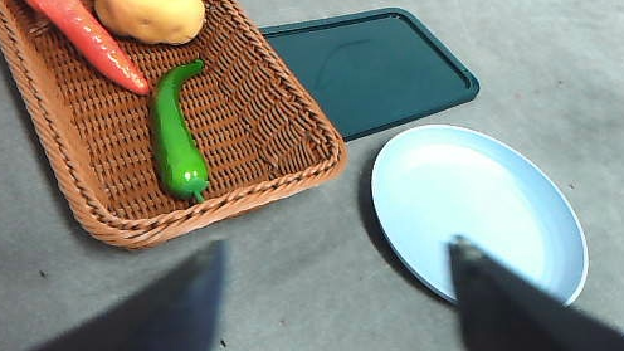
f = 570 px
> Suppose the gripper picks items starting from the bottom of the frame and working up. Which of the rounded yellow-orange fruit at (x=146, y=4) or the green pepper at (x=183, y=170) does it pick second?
the rounded yellow-orange fruit
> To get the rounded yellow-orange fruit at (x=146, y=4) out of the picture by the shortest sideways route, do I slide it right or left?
left
